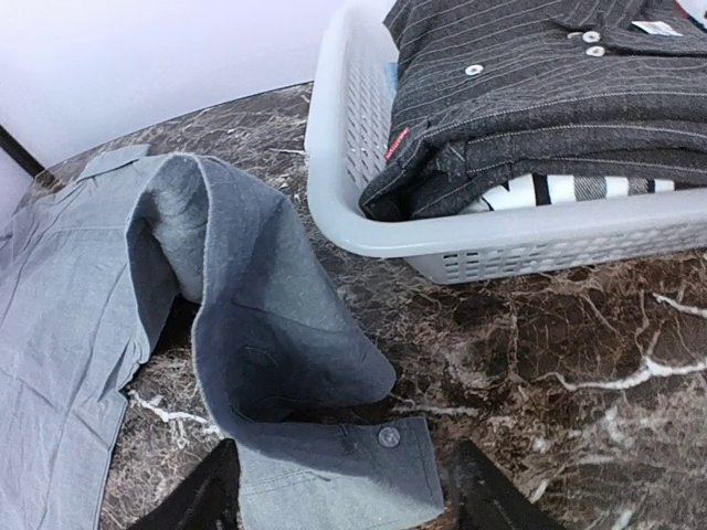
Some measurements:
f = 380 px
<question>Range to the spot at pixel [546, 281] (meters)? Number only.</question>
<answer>0.21</answer>
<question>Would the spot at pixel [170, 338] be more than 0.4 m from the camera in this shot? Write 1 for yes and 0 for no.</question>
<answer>0</answer>
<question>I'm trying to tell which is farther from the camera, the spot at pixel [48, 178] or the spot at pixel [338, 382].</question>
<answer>spot at pixel [48, 178]</answer>
